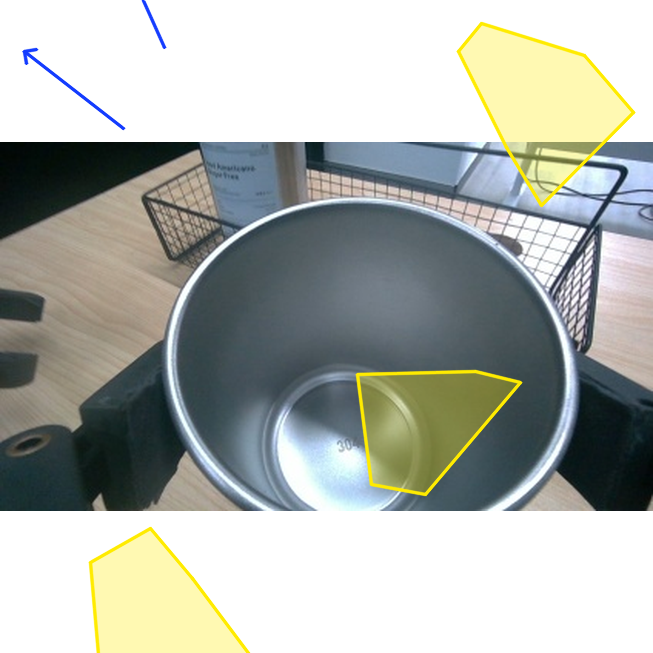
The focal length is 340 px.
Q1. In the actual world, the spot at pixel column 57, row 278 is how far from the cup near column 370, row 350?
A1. approx 0.408 metres

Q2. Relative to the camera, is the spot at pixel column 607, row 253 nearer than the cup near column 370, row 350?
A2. nope

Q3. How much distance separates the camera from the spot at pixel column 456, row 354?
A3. Maybe 0.093 metres.

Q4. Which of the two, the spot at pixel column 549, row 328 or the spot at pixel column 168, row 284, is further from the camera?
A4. Looks like the spot at pixel column 168, row 284.

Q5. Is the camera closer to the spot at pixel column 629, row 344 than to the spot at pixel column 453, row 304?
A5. nope

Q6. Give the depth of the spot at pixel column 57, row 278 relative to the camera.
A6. It's roughly 0.368 metres from the lens.

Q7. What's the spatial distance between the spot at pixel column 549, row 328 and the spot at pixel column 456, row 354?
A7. Best guess: 0.027 metres.

